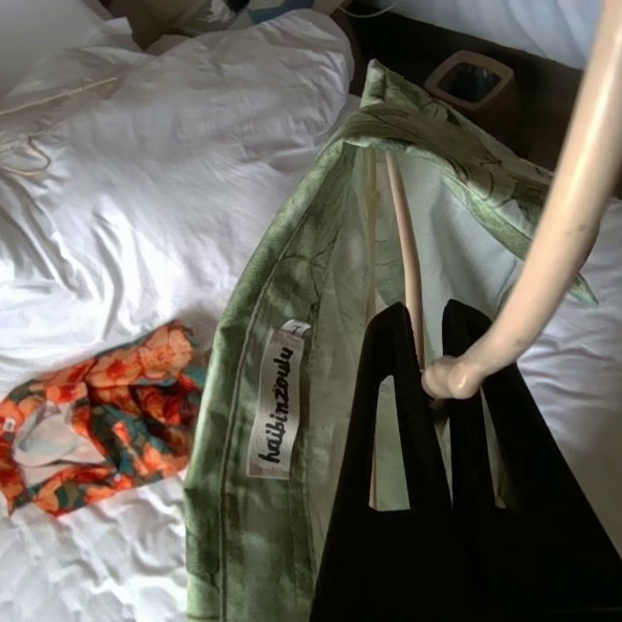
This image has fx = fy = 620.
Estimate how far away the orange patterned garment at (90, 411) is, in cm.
102.9
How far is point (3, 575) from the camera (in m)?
1.024
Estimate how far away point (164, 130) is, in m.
1.006
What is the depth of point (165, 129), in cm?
100.7
